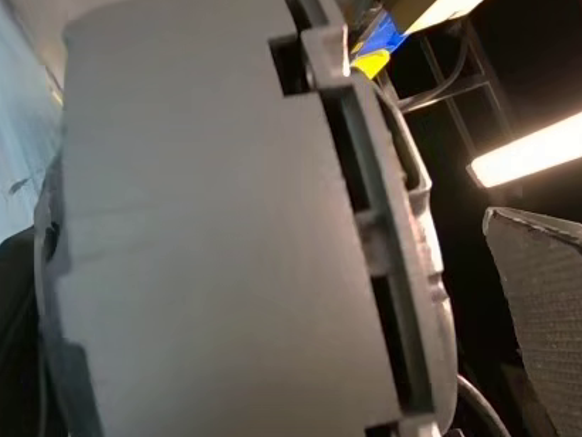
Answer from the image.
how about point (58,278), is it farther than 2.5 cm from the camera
yes
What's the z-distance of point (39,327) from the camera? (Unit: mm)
That's 69 mm.
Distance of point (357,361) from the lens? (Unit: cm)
It's roughly 6.1 cm from the lens.
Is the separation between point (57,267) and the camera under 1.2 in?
no
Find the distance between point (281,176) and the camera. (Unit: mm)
Roughly 62 mm.
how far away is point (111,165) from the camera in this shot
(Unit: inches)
The depth is 2.4 in.
